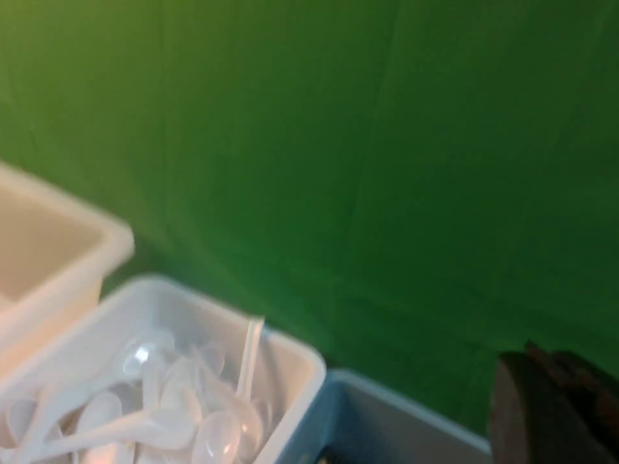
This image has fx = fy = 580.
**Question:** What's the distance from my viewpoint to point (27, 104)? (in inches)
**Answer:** Estimated at 23.1 inches.

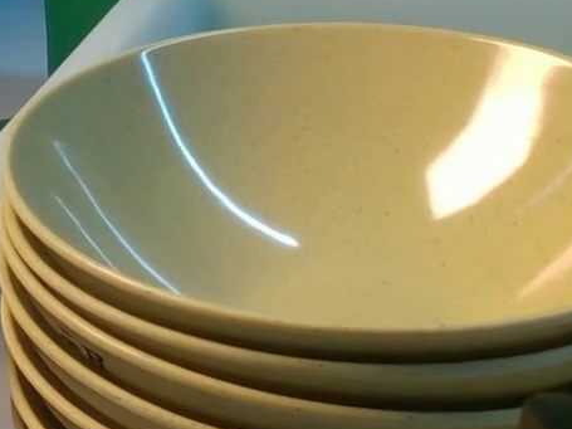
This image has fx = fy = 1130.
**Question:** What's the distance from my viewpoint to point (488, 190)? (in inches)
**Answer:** Estimated at 17.2 inches.

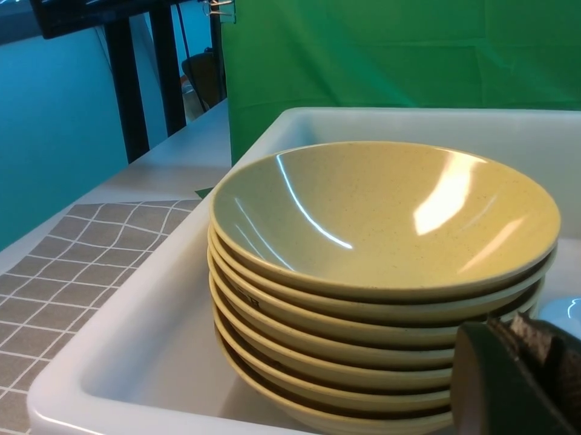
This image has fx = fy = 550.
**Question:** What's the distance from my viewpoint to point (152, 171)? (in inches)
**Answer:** Estimated at 37.1 inches.

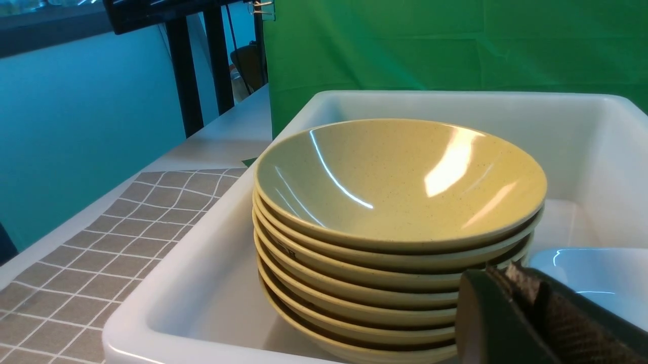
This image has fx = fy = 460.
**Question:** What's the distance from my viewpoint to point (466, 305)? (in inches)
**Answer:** Estimated at 4.4 inches.

